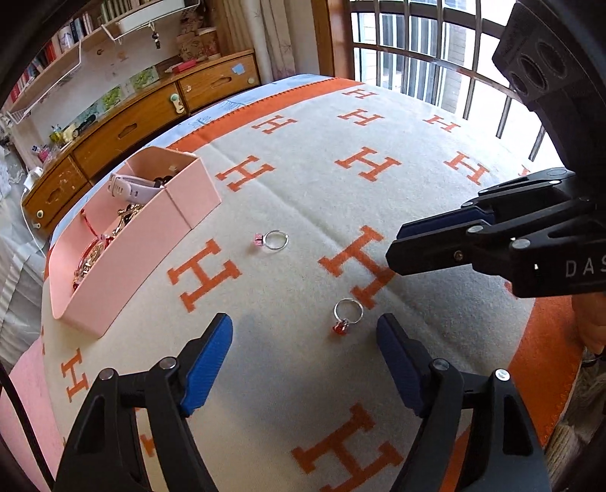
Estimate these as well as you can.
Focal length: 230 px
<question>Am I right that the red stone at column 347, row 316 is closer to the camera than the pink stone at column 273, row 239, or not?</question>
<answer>yes</answer>
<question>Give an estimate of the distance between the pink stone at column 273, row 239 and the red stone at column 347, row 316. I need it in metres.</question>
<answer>~0.074 metres</answer>
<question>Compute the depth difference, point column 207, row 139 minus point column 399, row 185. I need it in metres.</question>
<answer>~0.096 metres</answer>
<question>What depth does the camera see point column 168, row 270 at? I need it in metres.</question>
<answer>~0.161 metres</answer>
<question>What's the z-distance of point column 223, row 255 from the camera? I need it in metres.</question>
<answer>~0.161 metres</answer>
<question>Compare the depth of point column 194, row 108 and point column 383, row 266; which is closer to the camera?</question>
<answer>point column 383, row 266</answer>
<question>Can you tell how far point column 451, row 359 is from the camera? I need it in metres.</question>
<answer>~0.103 metres</answer>
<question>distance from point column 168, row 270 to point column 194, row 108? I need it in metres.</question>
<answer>~0.881 metres</answer>
